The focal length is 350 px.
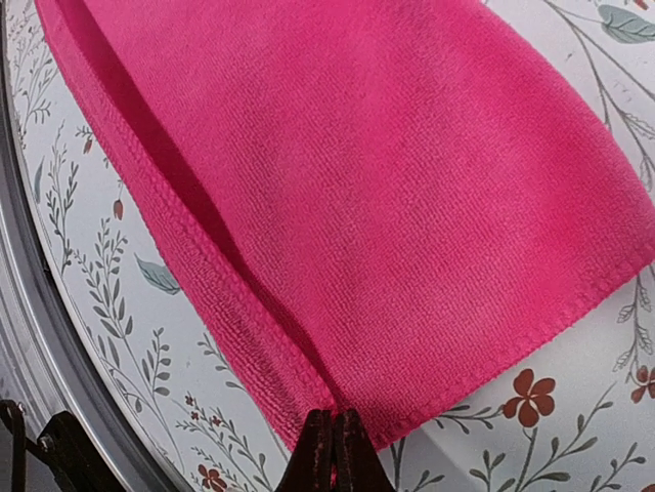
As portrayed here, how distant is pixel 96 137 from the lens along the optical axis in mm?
131

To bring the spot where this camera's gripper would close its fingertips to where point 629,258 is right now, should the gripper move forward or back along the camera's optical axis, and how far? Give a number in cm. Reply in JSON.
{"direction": "back", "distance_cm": 1.9}

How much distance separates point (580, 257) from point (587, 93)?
0.053m

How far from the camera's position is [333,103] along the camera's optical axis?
103 millimetres

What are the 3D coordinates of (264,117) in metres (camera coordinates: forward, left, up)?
(0.110, 0.022, 0.042)

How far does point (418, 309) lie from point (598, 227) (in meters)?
0.059

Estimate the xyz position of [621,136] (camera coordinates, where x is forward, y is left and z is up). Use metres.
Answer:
(0.080, -0.093, 0.034)

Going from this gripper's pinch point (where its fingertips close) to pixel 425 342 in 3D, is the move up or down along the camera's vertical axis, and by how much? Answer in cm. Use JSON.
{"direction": "up", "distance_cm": 2.4}

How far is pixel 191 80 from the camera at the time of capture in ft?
0.390

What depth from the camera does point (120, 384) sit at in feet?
0.440

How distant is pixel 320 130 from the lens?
10.5 cm

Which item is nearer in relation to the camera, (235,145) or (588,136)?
(588,136)

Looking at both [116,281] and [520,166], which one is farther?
[116,281]

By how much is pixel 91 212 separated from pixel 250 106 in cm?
9.4

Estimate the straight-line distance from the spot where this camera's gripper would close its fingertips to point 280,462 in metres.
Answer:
0.040

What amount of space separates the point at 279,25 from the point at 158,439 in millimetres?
178

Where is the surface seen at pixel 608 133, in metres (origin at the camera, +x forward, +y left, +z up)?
(0.076, -0.082, 0.032)

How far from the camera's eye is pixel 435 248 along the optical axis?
0.310 feet

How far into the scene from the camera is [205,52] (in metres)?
0.116

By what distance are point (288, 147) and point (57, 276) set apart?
16.6 cm

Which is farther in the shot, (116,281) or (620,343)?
(116,281)

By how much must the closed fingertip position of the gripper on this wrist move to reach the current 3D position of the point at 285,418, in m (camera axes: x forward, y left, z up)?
(0.011, 0.016, -0.005)

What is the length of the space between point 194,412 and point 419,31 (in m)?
0.160

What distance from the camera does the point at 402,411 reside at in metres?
0.096

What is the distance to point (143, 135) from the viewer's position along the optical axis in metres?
0.124
